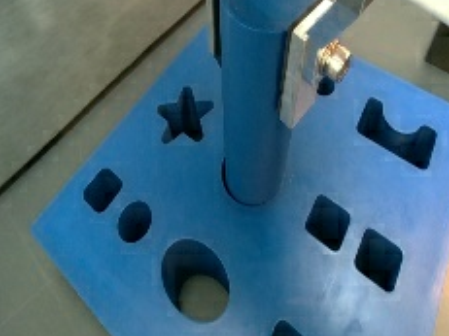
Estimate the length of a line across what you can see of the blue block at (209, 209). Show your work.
True size ≈ 24.6 cm
Edges: (69, 184), (447, 252)
Apparent size = √((447 - 69)² + (252 - 184)²) = 384 px
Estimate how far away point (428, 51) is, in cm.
32.1
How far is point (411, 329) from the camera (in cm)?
15.8
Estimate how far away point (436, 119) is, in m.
0.221
